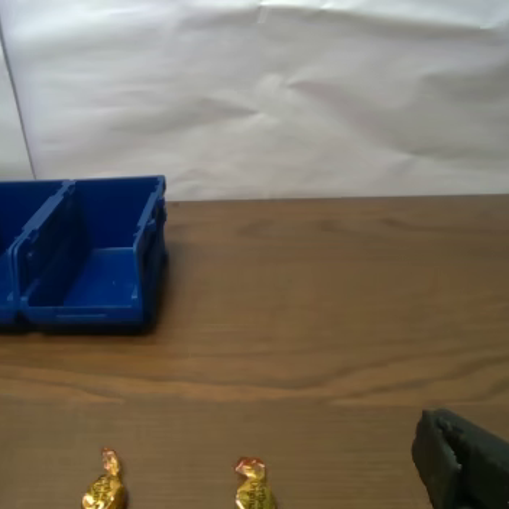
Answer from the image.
Figure out the distance from the fingertips to the blue three-compartment tray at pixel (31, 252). (in inches) A rough figure will do. Format: JSON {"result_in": 12}
